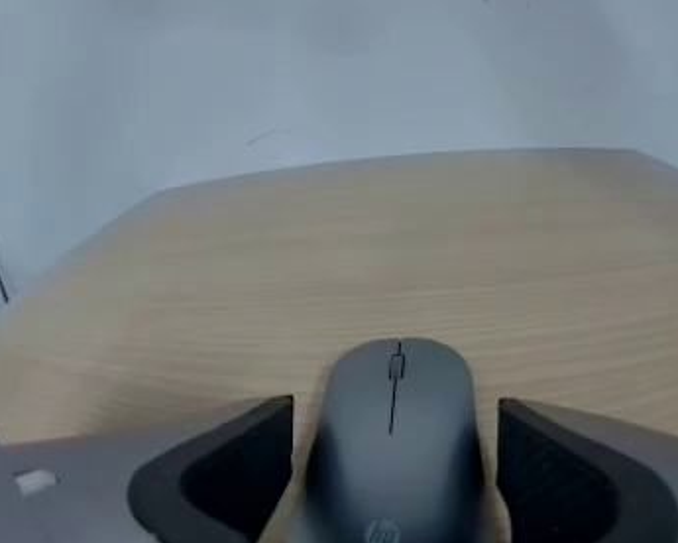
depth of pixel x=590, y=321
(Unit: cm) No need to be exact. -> 12
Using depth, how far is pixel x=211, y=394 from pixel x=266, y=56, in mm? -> 492
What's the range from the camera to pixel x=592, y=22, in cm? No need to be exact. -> 28
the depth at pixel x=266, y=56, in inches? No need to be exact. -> 17
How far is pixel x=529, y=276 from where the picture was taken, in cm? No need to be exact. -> 16
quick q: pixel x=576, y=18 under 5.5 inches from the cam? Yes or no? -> no
